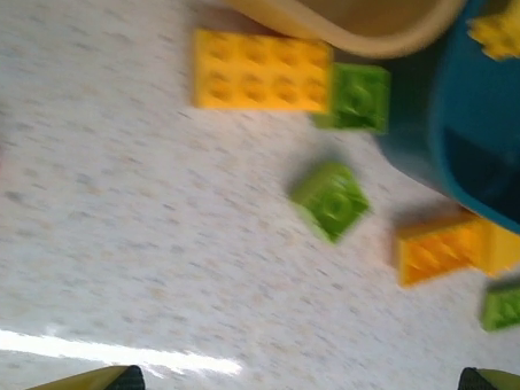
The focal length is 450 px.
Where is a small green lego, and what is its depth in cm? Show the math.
Position in the image: (330, 199)
Edge pixels: (309, 176), (354, 222)
Size in the image = √((354 − 309)² + (222 − 176)²) = 64 px
True size ≈ 3.5 cm
Depth = focal length × true size / size in the image = 450 × 3.5 / 64 = 24.6 cm
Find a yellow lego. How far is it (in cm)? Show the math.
Position in the image: (245, 71)
Edge pixels: (260, 108), (264, 36)
Size in the image = √((264 − 260)² + (108 − 36)²) = 72 px
True size ≈ 3.1 cm
Depth = focal length × true size / size in the image = 450 × 3.1 / 72 = 19.4 cm
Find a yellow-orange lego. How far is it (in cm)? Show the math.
Position in the image: (434, 249)
Edge pixels: (430, 222), (444, 273)
Size in the image = √((444 − 430)² + (273 − 222)²) = 53 px
True size ≈ 3.5 cm
Depth = focal length × true size / size in the image = 450 × 3.5 / 53 = 29.7 cm
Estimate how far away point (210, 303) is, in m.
0.237
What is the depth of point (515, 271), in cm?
36.0
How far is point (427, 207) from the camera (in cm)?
29.5
